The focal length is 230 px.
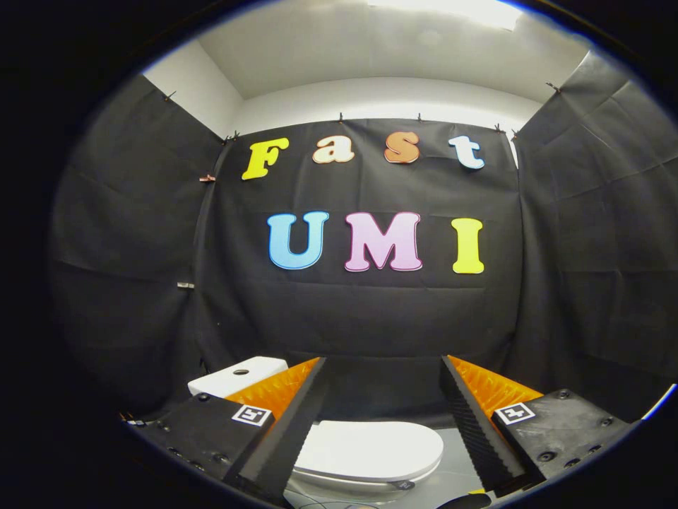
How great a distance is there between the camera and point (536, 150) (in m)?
0.80

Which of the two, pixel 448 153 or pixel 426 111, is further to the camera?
pixel 426 111

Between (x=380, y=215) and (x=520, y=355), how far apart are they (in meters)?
1.08

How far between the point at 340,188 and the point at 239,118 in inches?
60.24

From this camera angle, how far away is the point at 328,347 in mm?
970

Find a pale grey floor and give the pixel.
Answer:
[448,481]

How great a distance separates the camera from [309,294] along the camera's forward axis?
3.371ft

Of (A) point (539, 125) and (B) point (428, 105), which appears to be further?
(B) point (428, 105)

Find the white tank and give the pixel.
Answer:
(237, 375)

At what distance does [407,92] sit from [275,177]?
1.23 meters

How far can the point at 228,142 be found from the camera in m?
1.52

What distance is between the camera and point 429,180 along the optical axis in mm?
1080

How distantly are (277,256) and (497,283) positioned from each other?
1.07m

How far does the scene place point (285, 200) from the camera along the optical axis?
3.937 feet

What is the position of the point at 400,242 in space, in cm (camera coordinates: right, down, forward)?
(27.4, -6.2, 101.8)

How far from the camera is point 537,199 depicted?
0.81m

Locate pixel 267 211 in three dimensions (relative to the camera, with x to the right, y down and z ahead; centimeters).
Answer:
(-39.5, -26.3, 120.0)

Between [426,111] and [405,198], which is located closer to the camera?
[405,198]

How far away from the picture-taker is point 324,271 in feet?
3.43
